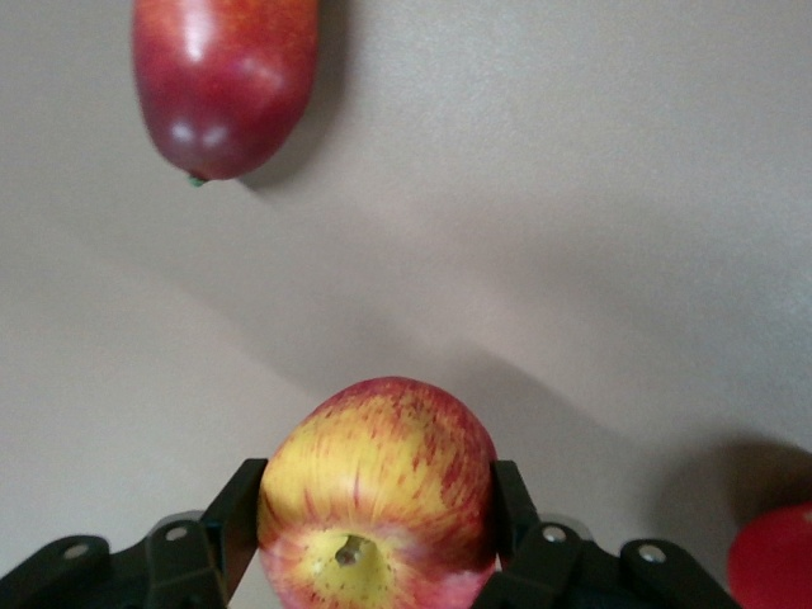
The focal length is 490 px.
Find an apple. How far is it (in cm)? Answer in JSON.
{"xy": [373, 520], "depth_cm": 12.4}
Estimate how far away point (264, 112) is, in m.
0.18
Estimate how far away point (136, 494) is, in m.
0.31
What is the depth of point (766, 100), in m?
0.17
